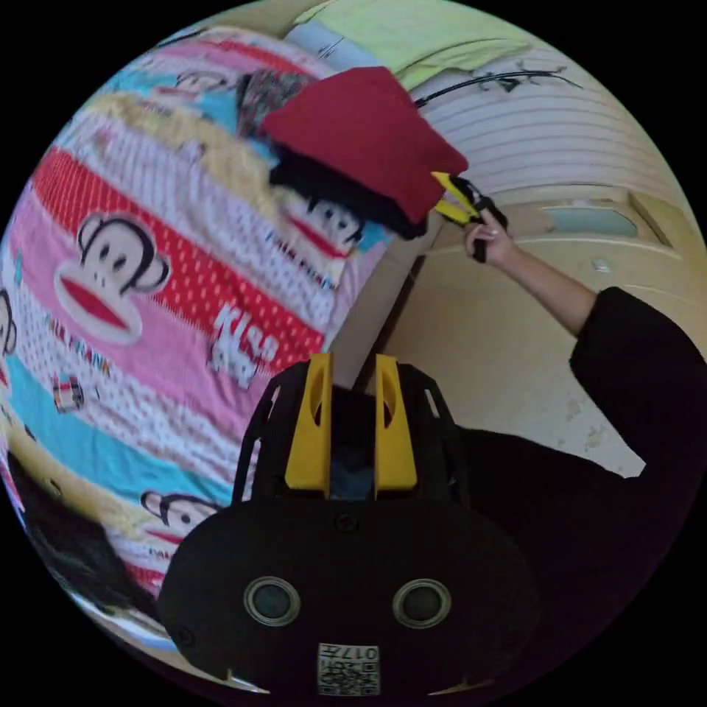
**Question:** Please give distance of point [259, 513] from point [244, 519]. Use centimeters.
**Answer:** around 0.5 centimeters

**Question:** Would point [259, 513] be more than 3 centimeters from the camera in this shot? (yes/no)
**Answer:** yes

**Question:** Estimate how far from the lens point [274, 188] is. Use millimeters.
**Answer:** around 223 millimeters

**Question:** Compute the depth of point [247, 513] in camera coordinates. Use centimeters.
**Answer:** around 4.6 centimeters

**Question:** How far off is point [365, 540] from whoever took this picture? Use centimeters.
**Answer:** around 4.2 centimeters

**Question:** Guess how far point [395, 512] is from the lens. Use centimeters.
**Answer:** around 4.8 centimeters

